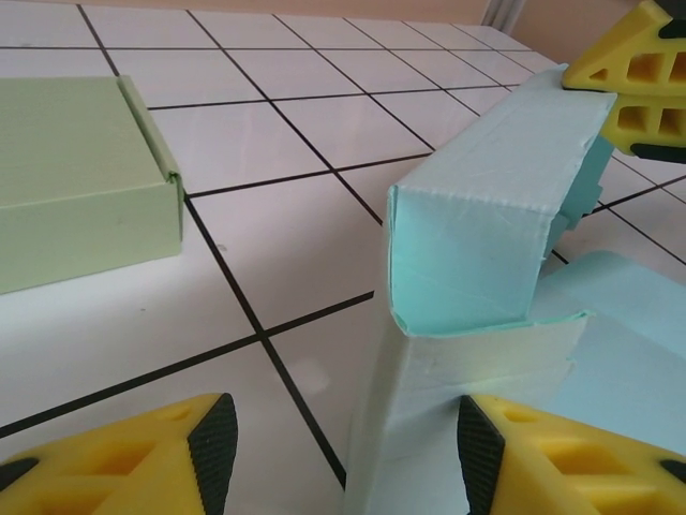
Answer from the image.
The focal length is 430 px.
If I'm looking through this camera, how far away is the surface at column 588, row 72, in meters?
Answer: Roughly 0.166 meters.
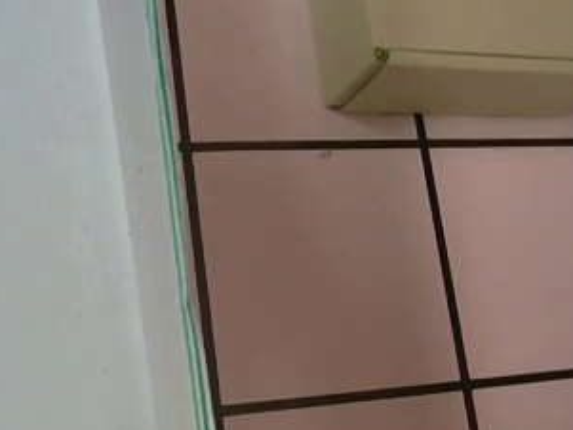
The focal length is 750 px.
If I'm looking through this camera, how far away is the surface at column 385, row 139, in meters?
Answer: Roughly 0.317 meters.
